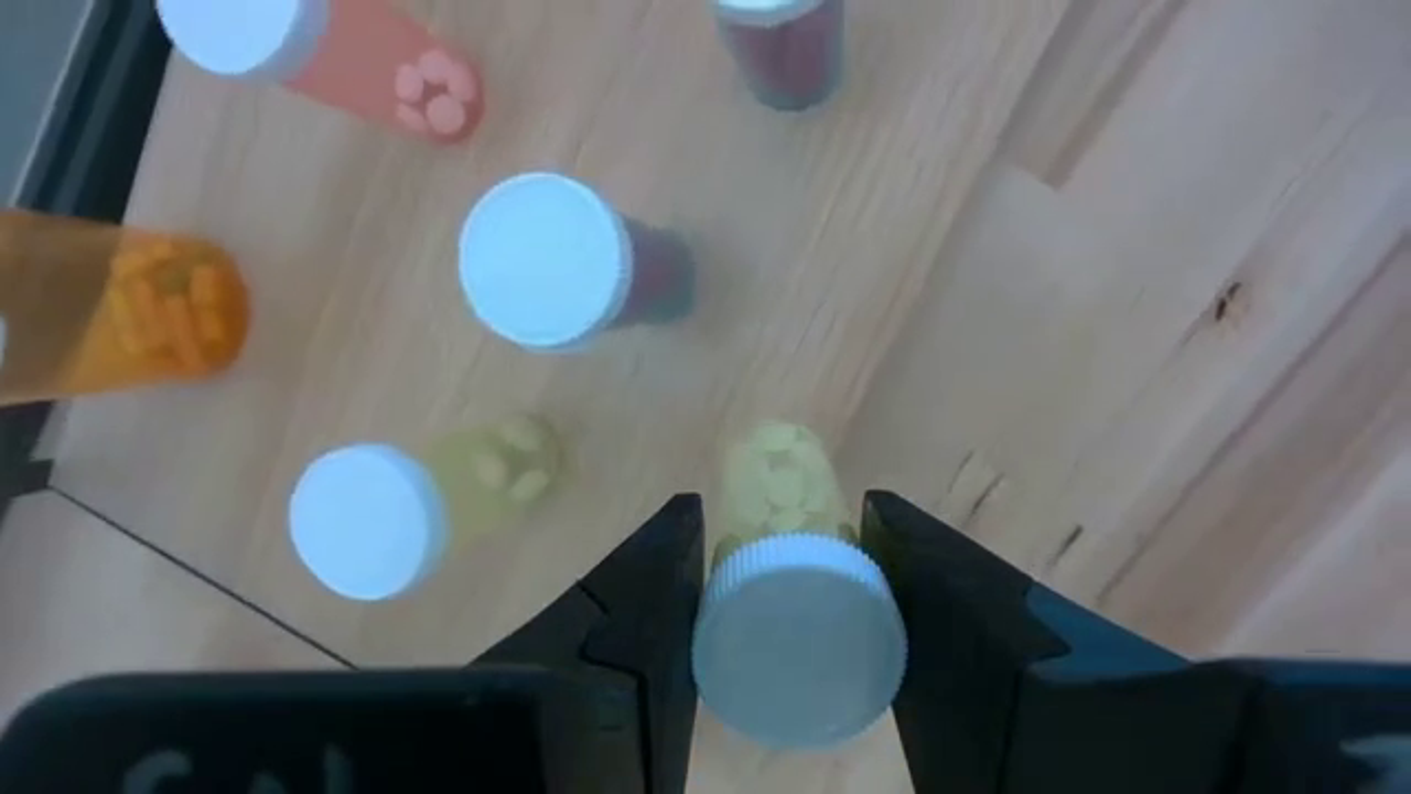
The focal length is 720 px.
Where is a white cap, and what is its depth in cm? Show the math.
Position in the image: (801, 631)
Opposite edges: (799, 534), (799, 746)
Size in the image = 746 - 534 = 212 px
True size ≈ 2.5 cm
Distance from the camera = focal length × true size / size in the image = 720 × 2.5 / 212 = 8.5 cm
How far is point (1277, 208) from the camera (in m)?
0.182
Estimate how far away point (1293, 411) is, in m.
0.187
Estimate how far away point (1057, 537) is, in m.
0.203
